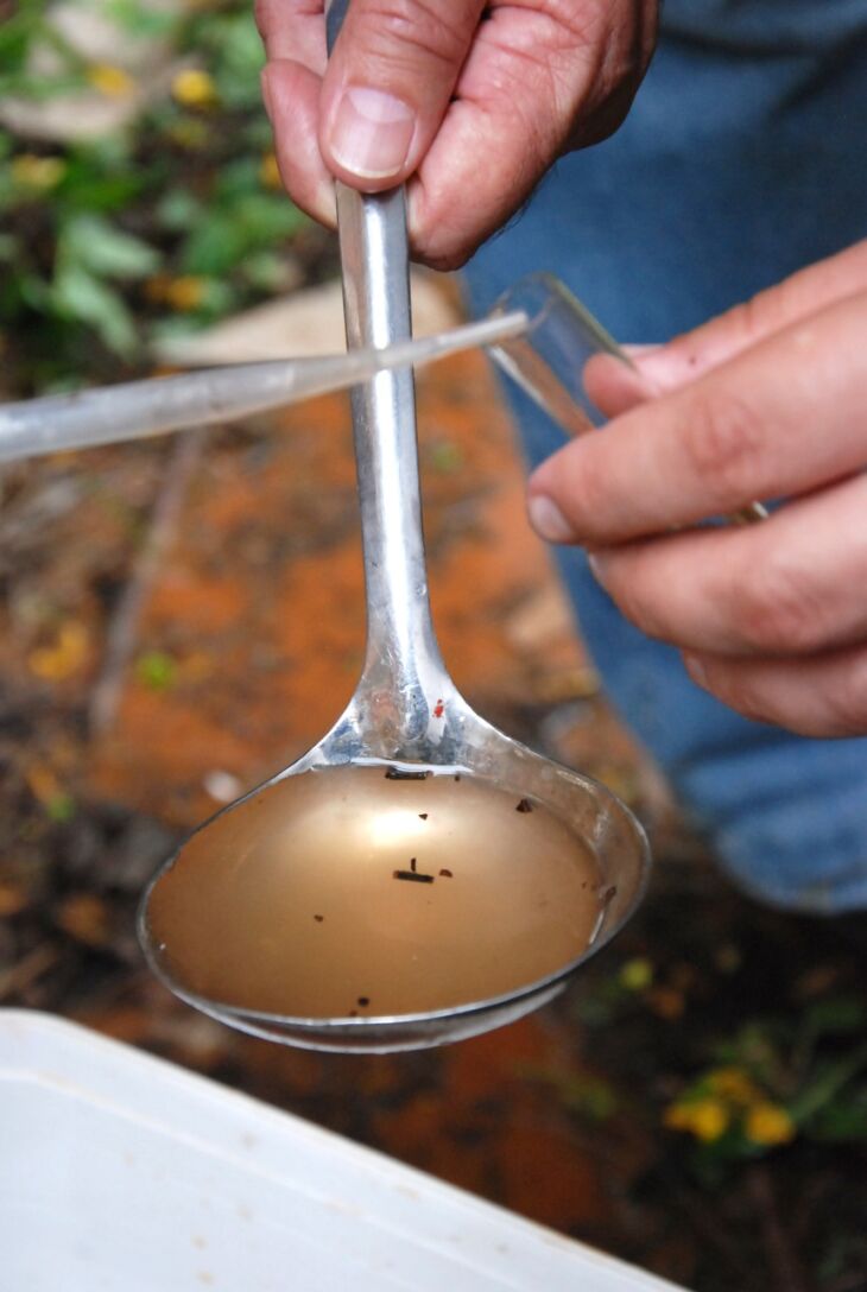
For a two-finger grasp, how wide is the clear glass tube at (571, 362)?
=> 2 cm
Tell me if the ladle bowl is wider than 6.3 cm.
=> yep
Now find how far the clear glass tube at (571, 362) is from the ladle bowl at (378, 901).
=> 10 cm
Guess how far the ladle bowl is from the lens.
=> 37 cm
